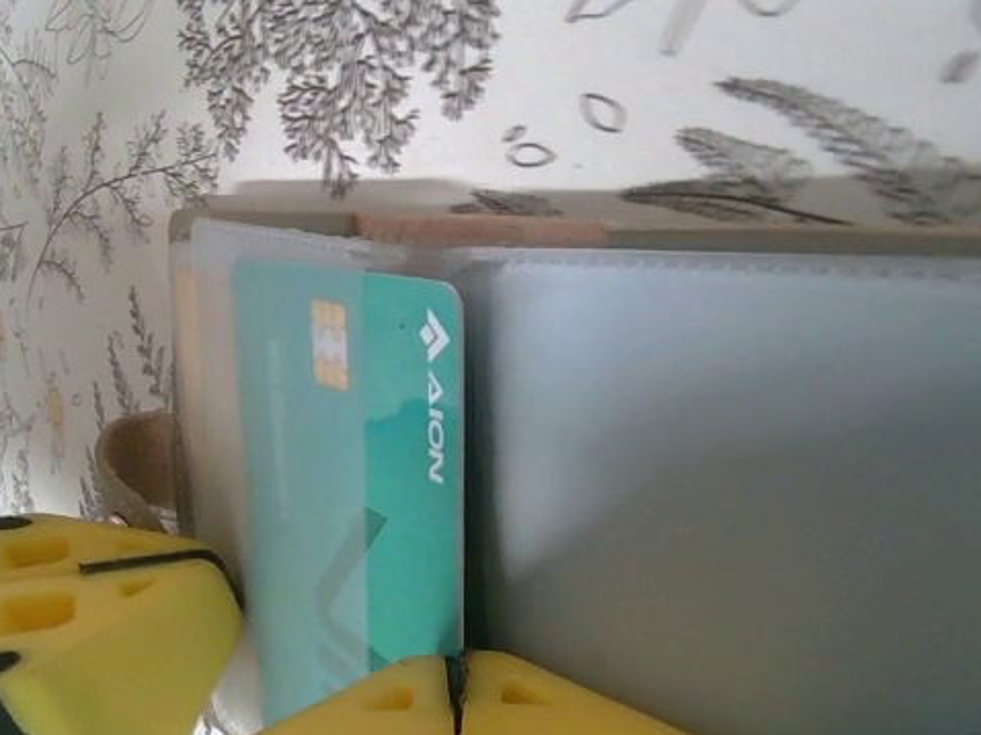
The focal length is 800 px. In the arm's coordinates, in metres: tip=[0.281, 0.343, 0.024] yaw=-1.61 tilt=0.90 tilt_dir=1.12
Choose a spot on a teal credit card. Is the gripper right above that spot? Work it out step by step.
Teal credit card: pixel (349, 352)
Going straight down, the gripper lands at: (519, 668)
Gap right in the image ≈ -0.016 m
Gap up in the image ≈ 0.039 m
Image right, in the arm's axes = (cos(yaw), sin(yaw)) = (cos(-1.61), sin(-1.61)) = (-0.039, -0.999)
Image up, in the arm's axes = (-sin(yaw), cos(yaw)) = (0.999, -0.039)
Move = gap right · image right + gap up · image up = -0.016 · (-0.039, -0.999) + 0.039 · (0.999, -0.039) = (0.040, 0.014) m
Target = tip + move = (0.281, 0.343) + (0.040, 0.014) = (0.321, 0.357) m
Length of the move = √(0.040² + 0.014²) = 0.042 m
Lined up (within 0.02 m)? 0.042 ≥ 0.02, so no
